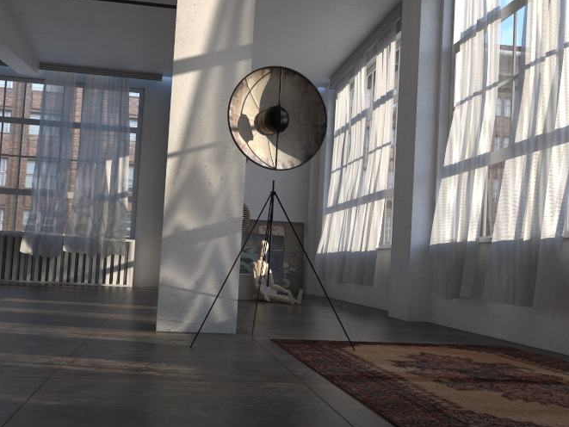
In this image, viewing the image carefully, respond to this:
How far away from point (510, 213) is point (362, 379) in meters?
2.82

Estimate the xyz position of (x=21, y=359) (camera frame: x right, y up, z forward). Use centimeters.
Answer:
(-129, -72, 381)

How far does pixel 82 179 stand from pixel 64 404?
11.7 m

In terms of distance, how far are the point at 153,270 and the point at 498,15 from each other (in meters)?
9.21

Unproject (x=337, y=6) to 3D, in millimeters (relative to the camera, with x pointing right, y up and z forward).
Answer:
(692, 2729, 10051)

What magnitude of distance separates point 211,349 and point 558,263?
2.41 m

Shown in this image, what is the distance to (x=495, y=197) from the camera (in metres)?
6.90

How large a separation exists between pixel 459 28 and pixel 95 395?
6.37 m

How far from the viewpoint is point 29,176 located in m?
14.2

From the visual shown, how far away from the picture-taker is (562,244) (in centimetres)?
544

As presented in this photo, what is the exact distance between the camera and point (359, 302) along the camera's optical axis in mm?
11482

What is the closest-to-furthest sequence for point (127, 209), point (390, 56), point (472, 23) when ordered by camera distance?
point (472, 23) → point (390, 56) → point (127, 209)

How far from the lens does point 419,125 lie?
8237 millimetres

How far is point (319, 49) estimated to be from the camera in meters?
12.1

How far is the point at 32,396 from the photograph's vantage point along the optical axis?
2840mm

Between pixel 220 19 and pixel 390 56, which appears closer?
pixel 220 19

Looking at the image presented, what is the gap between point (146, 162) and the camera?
1453cm

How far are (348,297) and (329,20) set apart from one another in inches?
171

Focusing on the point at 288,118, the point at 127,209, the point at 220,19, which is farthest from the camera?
the point at 127,209

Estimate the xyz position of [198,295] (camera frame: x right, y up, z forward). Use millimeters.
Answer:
(-637, -612, 5698)

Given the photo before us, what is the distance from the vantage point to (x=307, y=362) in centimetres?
414
